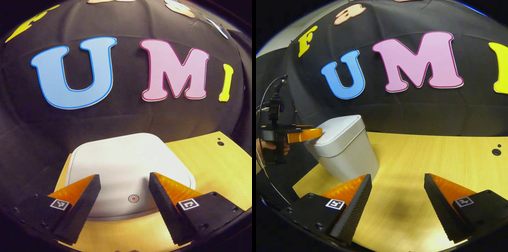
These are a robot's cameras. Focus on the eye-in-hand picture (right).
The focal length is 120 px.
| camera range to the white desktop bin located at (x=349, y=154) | 33.0 cm |
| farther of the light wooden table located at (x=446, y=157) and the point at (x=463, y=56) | the light wooden table located at (x=446, y=157) |
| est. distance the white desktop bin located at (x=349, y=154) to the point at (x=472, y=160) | 53.2 cm |
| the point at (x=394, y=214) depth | 27.9 cm |
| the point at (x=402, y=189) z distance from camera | 37.9 cm |
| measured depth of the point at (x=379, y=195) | 37.5 cm |
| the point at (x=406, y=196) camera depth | 34.4 cm |
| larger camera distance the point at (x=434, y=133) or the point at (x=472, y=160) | the point at (x=434, y=133) |
